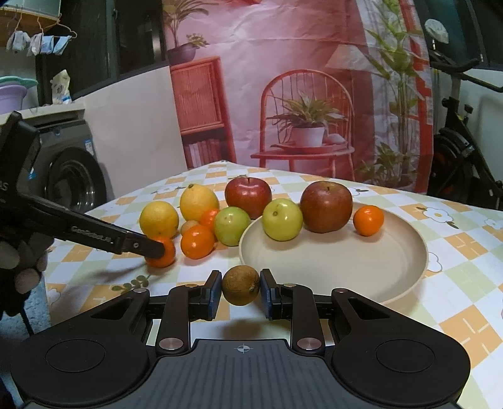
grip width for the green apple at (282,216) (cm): 4.6
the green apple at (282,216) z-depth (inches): 9.9
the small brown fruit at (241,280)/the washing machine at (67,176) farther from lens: washing machine
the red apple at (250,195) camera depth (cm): 31.1
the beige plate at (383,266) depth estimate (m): 0.200
